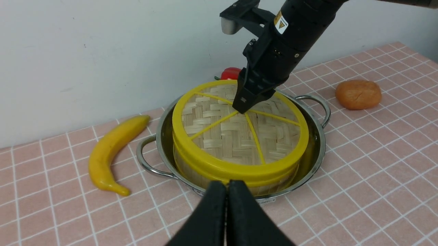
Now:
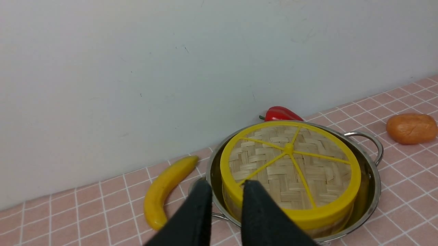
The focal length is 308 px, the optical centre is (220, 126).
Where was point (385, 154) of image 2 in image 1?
[332, 118]
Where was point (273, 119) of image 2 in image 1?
[228, 79]
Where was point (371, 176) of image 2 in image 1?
[317, 138]
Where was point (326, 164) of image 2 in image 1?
[276, 125]
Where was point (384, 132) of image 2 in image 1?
[333, 98]
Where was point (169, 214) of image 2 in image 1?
[117, 174]
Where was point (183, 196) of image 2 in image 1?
[132, 156]
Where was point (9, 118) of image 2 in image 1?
out of view
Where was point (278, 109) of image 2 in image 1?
[233, 71]
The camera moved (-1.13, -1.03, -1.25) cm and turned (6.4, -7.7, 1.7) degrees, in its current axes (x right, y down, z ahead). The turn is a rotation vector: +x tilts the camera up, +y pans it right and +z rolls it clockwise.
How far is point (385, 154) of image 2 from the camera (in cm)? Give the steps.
In image 1: (332, 118)
Lens distortion: small
Without the rotation = (332, 118) rotated by (-6.4, 7.7, -1.7) degrees = (382, 149)
Shift in y = 149 - 154 = -5 px, too small to triangulate
Estimated depth ≈ 62.2 cm
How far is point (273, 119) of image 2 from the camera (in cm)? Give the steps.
In image 1: (228, 79)
Lens distortion: small
Without the rotation = (228, 79) rotated by (-6.4, 7.7, -1.7) degrees = (269, 113)
Shift in y = 113 - 119 = -6 px, too small to triangulate
Estimated depth ≈ 65.2 cm
